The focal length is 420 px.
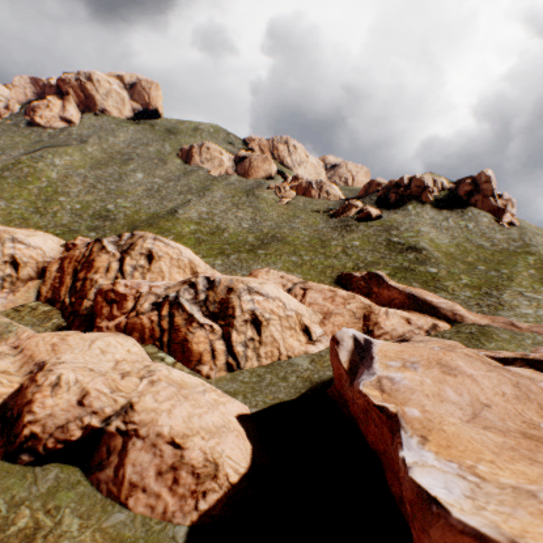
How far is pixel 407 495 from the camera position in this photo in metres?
10.2

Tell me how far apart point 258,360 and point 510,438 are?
20.8 meters

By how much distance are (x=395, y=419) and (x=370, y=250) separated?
4827 centimetres

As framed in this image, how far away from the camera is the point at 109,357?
93.0 ft

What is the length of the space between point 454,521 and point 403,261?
1955 inches

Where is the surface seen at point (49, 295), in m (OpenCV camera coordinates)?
(-22.62, 2.65, 43.88)

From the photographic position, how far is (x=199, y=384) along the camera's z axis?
1022 inches

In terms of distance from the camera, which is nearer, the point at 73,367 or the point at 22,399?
the point at 22,399

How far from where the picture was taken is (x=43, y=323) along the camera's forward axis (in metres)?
38.7

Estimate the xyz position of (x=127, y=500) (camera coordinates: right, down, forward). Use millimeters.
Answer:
(-6766, 10800, 18730)

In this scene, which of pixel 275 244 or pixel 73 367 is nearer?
pixel 73 367

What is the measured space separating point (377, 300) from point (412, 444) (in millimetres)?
31307

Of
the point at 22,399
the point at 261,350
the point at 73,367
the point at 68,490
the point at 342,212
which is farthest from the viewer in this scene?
the point at 342,212

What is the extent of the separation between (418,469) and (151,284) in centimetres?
2992

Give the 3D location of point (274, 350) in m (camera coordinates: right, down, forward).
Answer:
(0.26, 6.37, 32.92)

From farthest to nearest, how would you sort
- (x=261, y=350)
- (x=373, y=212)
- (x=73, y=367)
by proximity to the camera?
(x=373, y=212)
(x=261, y=350)
(x=73, y=367)

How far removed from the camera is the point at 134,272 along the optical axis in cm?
4279

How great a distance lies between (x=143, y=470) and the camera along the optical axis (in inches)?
765

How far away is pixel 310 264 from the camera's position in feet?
184

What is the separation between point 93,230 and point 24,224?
11.2 metres

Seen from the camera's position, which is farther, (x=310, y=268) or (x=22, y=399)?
(x=310, y=268)

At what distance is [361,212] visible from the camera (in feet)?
248

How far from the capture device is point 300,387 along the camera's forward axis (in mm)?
28490
